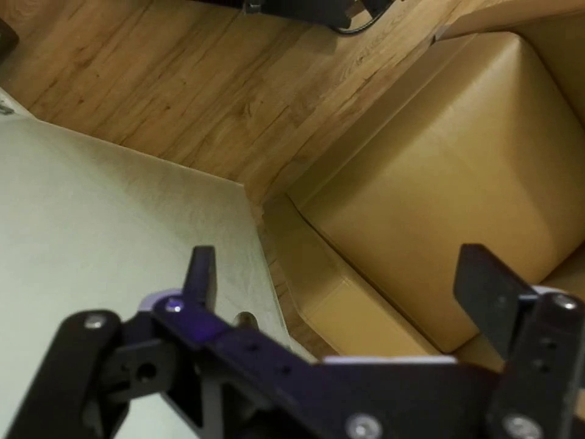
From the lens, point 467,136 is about 35.4 inches away.
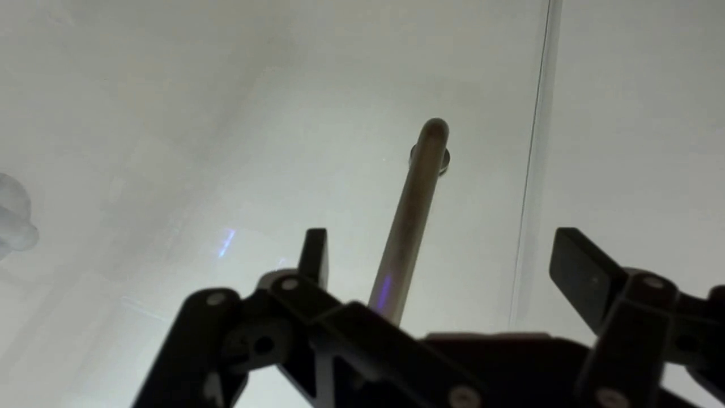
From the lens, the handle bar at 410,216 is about 9.1 inches away.
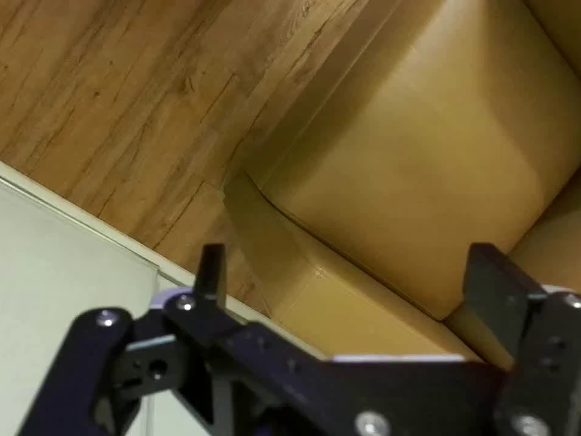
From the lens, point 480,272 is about 6.1 inches away.
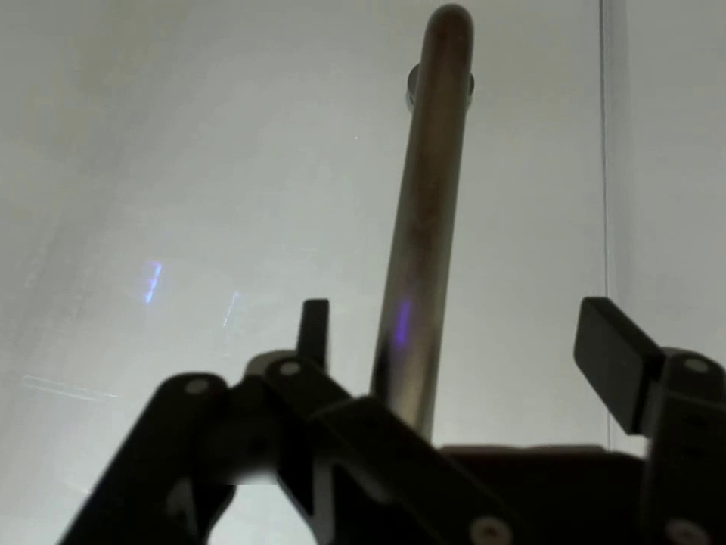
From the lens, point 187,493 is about 3.5 inches away.
